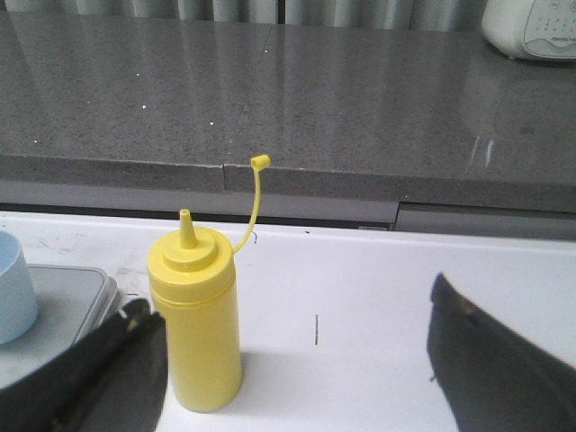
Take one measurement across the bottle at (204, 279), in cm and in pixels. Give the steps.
True size ≈ 6.1 cm
Endpoints: (149, 272), (235, 283)
Size in pixels = √((235 − 149)² + (283 − 272)²) = 87 px
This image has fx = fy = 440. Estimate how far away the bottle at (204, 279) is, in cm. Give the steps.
Depth = focal length × true size / size in pixels = 440 × 6.1 / 87 = 30.9 cm
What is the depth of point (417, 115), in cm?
66.9
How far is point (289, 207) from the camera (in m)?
0.59
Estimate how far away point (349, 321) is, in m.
0.47
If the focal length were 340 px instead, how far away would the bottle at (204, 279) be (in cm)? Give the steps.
Depth = focal length × true size / size in pixels = 340 × 6.1 / 87 = 23.8 cm
